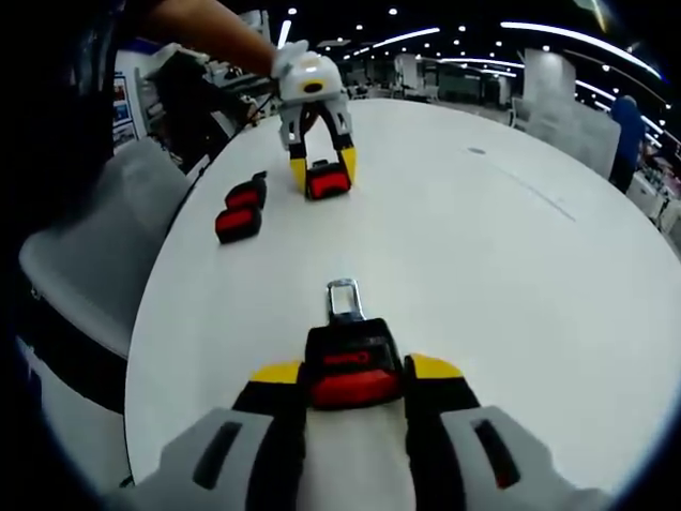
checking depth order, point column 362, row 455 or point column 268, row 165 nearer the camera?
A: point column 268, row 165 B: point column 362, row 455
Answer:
B
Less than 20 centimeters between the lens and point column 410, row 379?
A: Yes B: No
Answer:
A
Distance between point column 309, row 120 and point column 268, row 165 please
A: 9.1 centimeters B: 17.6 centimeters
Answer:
B
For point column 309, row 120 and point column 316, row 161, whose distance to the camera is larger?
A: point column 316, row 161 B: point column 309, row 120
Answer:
A
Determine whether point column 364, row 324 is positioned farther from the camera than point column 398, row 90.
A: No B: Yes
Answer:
A
